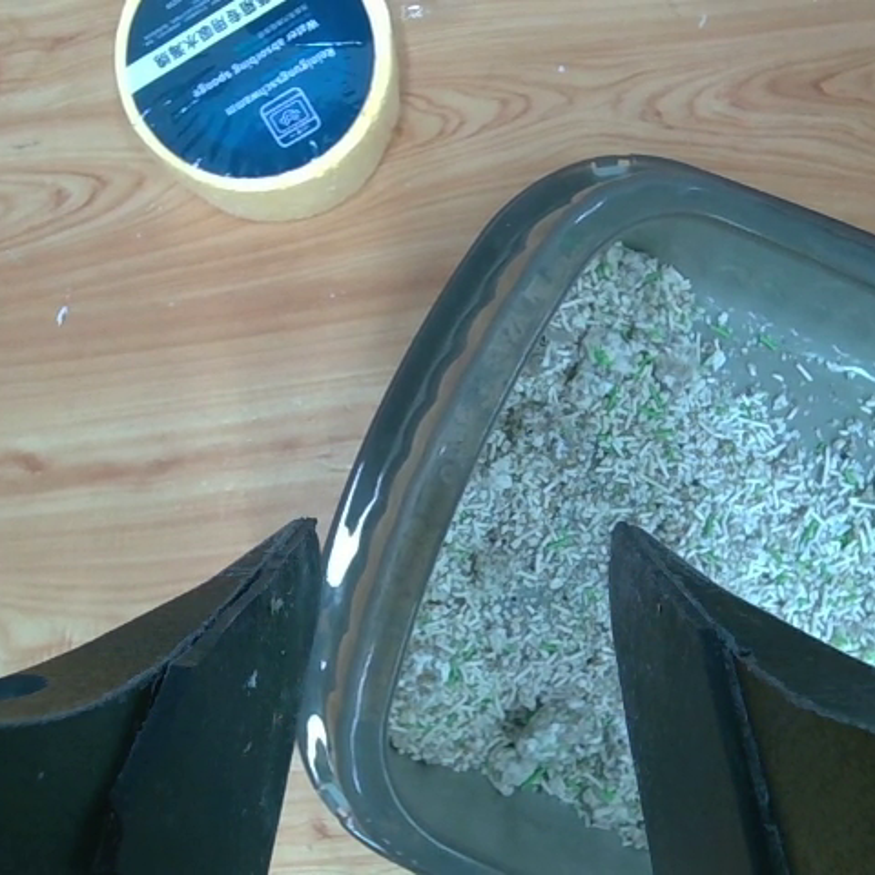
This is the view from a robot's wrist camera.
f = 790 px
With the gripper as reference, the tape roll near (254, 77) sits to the left.
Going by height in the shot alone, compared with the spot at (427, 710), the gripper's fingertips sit higher.
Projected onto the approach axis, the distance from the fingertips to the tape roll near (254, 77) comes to 0.21m.
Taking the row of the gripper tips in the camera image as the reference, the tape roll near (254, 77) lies above it.
